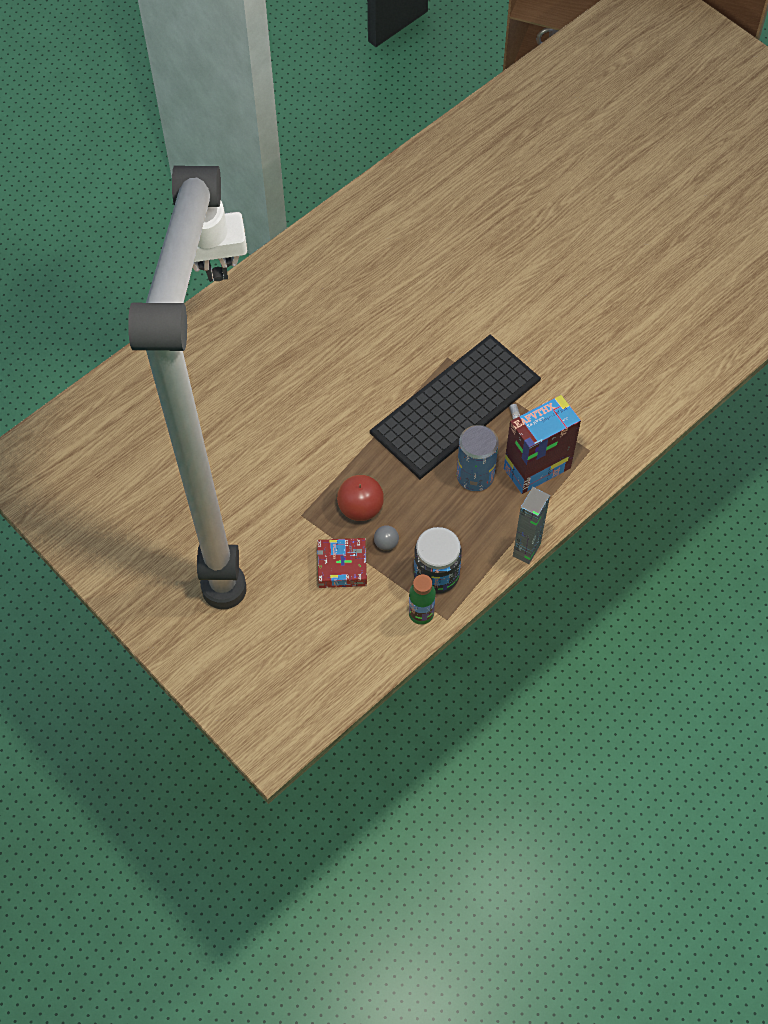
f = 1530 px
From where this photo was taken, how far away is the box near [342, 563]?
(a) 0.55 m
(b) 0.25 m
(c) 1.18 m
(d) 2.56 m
(d)
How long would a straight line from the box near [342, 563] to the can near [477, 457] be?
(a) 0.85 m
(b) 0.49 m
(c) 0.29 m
(c)
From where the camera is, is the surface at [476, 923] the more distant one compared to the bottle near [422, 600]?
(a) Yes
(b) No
(a)
